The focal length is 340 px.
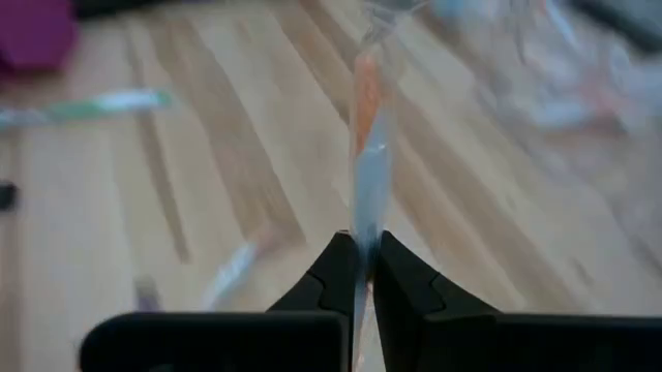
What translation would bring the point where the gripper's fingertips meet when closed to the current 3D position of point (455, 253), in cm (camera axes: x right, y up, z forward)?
(9.1, -3.6, 16.4)

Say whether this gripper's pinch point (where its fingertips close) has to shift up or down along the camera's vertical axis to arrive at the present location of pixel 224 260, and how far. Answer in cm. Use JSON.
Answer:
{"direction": "down", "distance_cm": 4.0}

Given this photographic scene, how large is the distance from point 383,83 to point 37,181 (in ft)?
1.17

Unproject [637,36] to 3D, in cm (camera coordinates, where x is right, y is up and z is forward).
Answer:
(39.7, 19.6, 43.2)

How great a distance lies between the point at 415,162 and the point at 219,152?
189 millimetres

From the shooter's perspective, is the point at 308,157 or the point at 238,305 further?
the point at 308,157

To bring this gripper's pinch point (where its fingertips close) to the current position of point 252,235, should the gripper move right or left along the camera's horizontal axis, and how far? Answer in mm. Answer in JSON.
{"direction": "left", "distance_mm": 76}

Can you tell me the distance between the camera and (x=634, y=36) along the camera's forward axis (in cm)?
43.5

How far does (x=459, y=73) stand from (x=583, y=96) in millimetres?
137

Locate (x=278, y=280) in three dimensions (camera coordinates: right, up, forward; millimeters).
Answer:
(-40, -72, 257)

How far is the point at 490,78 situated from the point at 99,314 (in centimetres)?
44.6

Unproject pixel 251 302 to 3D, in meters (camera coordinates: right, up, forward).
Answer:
(-0.059, -0.085, 0.248)

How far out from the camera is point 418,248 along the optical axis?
0.28 metres

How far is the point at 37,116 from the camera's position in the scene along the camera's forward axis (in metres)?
0.35

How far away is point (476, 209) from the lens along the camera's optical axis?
296 millimetres

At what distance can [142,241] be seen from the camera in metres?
0.27

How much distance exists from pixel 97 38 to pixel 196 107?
19.4 centimetres

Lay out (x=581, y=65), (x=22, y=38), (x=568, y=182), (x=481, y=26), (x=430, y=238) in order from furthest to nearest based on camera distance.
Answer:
(x=481, y=26) > (x=581, y=65) > (x=22, y=38) > (x=568, y=182) > (x=430, y=238)

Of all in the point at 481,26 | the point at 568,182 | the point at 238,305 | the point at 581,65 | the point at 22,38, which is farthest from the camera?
the point at 481,26

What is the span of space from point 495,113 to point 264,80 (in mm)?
259

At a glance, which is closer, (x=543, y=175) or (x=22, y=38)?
(x=543, y=175)

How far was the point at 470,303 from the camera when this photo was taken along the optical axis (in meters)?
0.06

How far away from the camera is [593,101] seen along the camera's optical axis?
0.37 meters

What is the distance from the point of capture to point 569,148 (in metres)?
0.34

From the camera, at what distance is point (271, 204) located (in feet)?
0.97

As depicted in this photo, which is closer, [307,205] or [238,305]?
[238,305]

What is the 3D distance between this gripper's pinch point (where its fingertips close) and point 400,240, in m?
0.18
